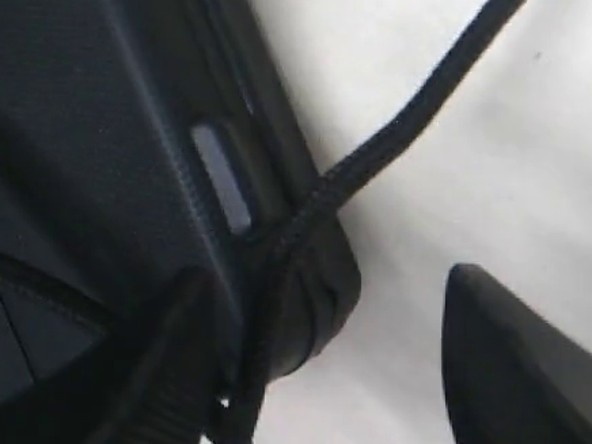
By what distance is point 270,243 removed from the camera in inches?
6.04

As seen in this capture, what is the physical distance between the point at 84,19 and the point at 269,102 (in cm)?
4.9

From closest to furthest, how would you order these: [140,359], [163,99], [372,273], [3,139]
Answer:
[140,359] → [163,99] → [3,139] → [372,273]

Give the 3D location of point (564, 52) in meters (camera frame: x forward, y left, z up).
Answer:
(0.161, -0.066, 0.042)

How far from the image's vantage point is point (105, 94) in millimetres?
152

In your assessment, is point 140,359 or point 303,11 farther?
point 303,11

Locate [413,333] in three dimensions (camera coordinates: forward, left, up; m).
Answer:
(0.195, -0.034, -0.032)

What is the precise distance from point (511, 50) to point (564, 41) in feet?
0.041

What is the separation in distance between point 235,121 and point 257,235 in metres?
0.028

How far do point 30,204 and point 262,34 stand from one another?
3.19 inches

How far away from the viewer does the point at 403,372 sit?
0.653ft

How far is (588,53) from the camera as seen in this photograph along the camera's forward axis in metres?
0.159

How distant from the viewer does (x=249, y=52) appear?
172 mm

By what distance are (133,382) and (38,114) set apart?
103 mm

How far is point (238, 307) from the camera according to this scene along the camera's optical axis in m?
0.148

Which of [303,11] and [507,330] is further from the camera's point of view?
[303,11]

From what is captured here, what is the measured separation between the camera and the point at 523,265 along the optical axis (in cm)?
17.7

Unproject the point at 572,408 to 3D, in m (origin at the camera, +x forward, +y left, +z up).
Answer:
(0.073, -0.029, -0.020)

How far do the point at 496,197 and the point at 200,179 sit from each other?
3.14 inches

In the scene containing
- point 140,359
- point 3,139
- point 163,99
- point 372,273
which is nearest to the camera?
point 140,359

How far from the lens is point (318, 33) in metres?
0.189

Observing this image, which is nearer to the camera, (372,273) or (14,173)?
(14,173)

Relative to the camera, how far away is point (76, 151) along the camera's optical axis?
0.160 m
